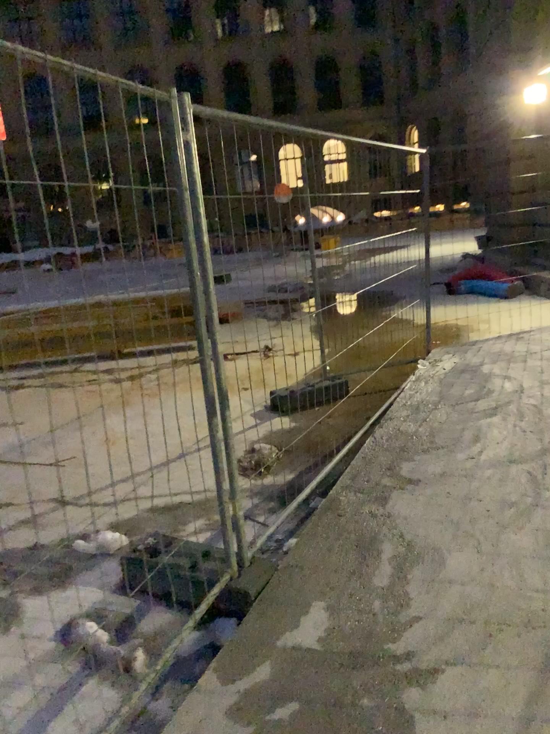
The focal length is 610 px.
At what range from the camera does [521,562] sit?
2.36 metres

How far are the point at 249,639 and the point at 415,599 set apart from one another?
62 centimetres

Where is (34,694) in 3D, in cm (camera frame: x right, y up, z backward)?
(-81, -113, -206)

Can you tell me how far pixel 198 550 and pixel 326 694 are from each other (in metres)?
0.96

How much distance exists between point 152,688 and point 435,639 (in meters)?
0.95

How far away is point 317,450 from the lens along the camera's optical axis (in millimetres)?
3297

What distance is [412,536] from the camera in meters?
2.64

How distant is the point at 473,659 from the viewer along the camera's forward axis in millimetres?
1937

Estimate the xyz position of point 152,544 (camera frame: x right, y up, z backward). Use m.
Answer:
(-0.55, -0.84, -2.76)

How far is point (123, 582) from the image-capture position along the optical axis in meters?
2.62

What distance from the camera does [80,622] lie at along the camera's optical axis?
2.30 m

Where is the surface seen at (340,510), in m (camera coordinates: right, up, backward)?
(0.32, -0.73, -2.94)

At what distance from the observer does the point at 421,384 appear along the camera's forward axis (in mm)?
4574

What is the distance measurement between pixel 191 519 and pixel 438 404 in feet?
6.12

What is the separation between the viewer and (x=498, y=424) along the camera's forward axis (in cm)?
365

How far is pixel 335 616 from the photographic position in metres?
2.20
